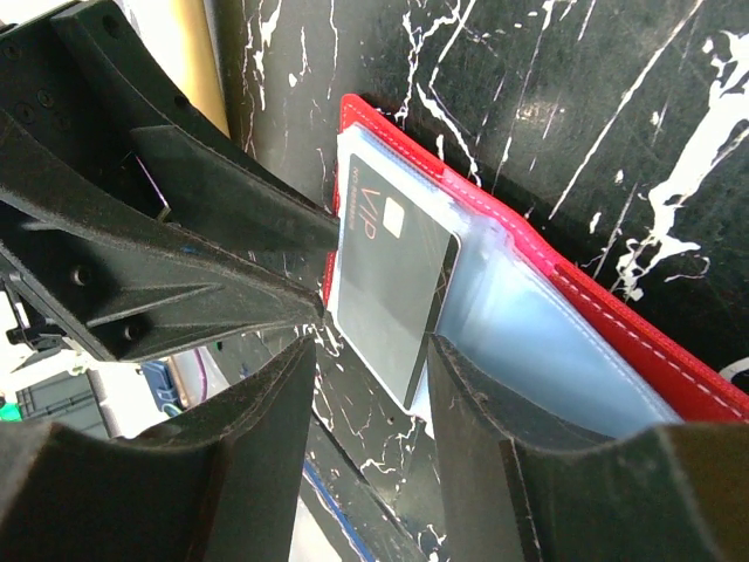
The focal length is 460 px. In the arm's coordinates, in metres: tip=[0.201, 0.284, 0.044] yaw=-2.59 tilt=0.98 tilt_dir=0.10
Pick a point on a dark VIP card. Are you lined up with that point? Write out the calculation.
Dark VIP card: pixel (399, 256)
Where the gripper would land if lowered straight down: (409, 329)
Error right in the image ≈ -0.005 m
Error up in the image ≈ 0.026 m
Image right, in the arm's axes = (cos(yaw), sin(yaw)) = (cos(-2.59), sin(-2.59)) = (-0.852, -0.524)
Image up, in the arm's axes = (-sin(yaw), cos(yaw)) = (0.524, -0.852)
Move = error right × image right + error up × image up = -0.005 × (-0.852, -0.524) + 0.026 × (0.524, -0.852) = (0.018, -0.020) m
Goal = tip + move = (0.201, 0.284) + (0.018, -0.020) = (0.219, 0.264) m
Distance to move = √(0.018² + (-0.020)²) = 0.027 m
Lined up (within 0.02 m)? 0.027 ≥ 0.02, so no
